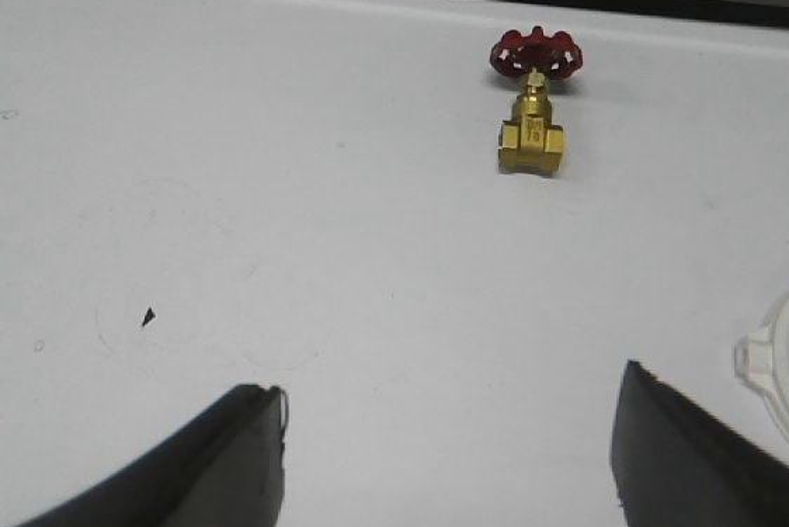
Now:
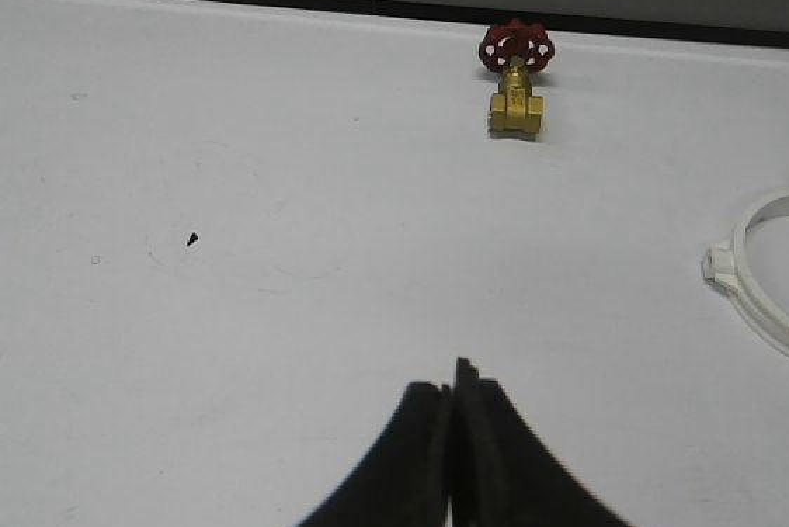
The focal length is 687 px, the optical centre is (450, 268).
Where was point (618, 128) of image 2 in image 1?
[651, 157]
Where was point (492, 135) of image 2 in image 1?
[502, 170]
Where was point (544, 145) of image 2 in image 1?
[563, 183]
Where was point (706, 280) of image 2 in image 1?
[738, 374]
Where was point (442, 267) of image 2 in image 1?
[436, 355]
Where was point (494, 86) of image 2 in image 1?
[507, 101]
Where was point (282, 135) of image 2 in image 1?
[253, 169]
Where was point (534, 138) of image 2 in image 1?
[551, 175]
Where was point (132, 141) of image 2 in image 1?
[76, 177]
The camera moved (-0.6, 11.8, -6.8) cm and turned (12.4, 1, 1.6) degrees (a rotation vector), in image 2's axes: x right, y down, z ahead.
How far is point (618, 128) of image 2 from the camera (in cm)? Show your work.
Same point in image 1: (651, 157)
Lens distortion: small
Corrected for the turn = (651, 157) rotated by (-12.4, -1, -1.6) degrees = (635, 302)
Disparity in y = 302 - 128 = 174 px
Pixels from centre = 302 - 268 = 34 px
Depth = (focal length * move down - pixels from centre * move ahead) / disparity = (687 * 11.8 - 34 * (-6.8)) / 174 = (8106.6 - (-231.2)) / 174 = 8337.8 / 174 = 47.9 cm
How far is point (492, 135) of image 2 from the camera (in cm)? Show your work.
Same point in image 1: (502, 170)
Lens distortion: small
Corrected for the turn = (502, 170) rotated by (-12.4, -1, -1.6) degrees = (489, 318)
Disparity in y = 318 - 135 = 183 px
Pixels from centre = 318 - 268 = 50 px
Depth = (focal length * move down - pixels from centre * move ahead) / disparity = (687 * 11.8 - 50 * (-6.8)) / 183 = (8106.6 - (-340)) / 183 = 8446.6 / 183 = 46.2 cm
